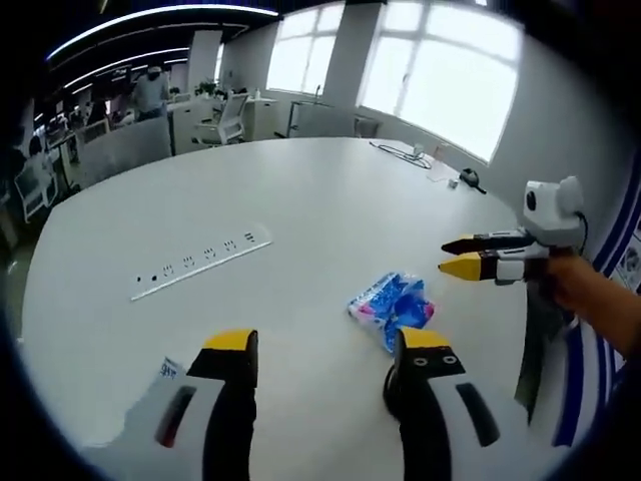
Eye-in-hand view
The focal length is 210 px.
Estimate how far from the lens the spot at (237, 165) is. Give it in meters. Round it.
0.6 meters.
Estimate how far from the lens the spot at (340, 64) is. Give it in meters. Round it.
2.1 meters.
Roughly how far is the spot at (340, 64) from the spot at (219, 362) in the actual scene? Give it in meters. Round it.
3.2 meters.
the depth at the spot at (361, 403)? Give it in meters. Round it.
0.2 meters.
